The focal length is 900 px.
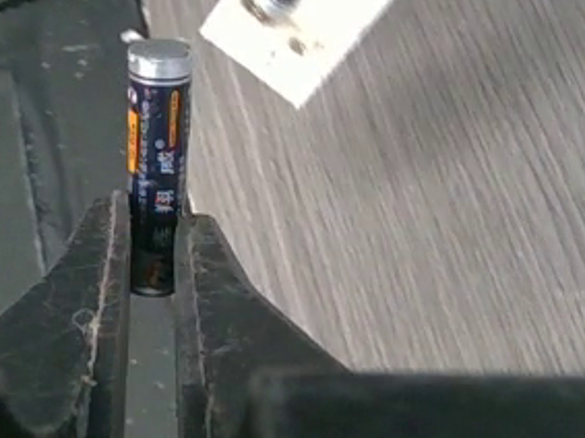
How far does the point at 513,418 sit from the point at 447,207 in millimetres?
290

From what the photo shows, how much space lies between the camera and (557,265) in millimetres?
310

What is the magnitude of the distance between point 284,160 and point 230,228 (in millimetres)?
32

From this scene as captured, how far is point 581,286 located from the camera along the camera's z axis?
30.8 centimetres

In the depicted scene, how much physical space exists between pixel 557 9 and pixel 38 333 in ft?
0.93

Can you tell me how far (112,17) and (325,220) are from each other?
12.7cm

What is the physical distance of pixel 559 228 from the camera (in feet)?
1.03

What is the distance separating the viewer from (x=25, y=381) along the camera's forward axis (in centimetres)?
7.6

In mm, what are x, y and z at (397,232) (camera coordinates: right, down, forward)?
(36, 4, 323)

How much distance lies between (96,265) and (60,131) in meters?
0.26

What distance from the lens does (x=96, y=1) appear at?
0.37 metres

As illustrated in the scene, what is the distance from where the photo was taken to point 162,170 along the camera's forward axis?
14.5cm

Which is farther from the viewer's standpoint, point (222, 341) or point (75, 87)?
point (75, 87)

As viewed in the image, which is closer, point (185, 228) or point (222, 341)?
point (222, 341)

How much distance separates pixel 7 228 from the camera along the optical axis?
1.145ft

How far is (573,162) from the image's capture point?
0.32m

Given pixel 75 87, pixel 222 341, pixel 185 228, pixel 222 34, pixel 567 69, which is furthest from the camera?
pixel 75 87

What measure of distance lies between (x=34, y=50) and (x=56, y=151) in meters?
0.05

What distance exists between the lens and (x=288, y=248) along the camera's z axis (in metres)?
0.33

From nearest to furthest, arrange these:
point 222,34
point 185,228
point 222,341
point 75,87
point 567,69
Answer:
point 222,341, point 185,228, point 222,34, point 567,69, point 75,87

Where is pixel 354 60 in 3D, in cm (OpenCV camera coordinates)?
(2.3, -6.0, 34.1)

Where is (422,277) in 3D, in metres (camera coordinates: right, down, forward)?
(0.043, 0.019, 0.318)
